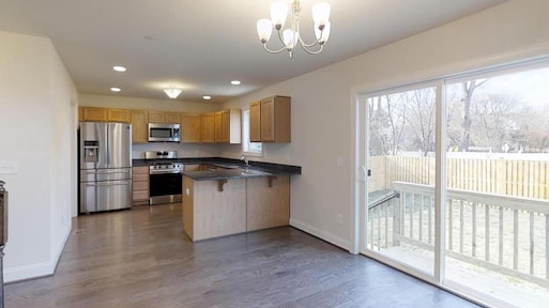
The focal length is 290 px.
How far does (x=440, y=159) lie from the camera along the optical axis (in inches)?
113

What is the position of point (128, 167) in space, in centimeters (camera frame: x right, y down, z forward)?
(-300, 27, 568)

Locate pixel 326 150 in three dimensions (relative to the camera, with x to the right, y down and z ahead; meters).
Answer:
(0.72, -0.06, 4.07)

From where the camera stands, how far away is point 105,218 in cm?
496

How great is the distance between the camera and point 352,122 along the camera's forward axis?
12.0ft

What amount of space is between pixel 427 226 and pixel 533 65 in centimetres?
171

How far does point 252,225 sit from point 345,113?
2.18m

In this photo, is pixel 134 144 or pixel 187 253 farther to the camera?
pixel 134 144

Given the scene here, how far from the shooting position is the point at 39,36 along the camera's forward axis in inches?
107

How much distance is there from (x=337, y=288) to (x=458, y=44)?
97.4 inches

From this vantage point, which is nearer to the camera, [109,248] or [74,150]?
[109,248]

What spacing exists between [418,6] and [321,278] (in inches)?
103

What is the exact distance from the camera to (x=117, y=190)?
5499mm

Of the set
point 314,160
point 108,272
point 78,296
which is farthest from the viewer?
point 314,160

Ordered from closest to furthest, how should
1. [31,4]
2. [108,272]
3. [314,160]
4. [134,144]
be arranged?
[31,4] < [108,272] < [314,160] < [134,144]

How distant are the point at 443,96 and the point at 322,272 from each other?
7.01 feet

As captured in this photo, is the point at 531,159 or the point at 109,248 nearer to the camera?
the point at 531,159

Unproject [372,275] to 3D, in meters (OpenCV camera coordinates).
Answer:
(1.01, 1.26, 3.12)

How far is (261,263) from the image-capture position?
3290 mm

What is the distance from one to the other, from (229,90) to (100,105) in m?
2.99

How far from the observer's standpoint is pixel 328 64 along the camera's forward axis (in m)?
3.96

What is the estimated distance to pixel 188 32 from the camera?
2709mm

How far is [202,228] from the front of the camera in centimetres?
401
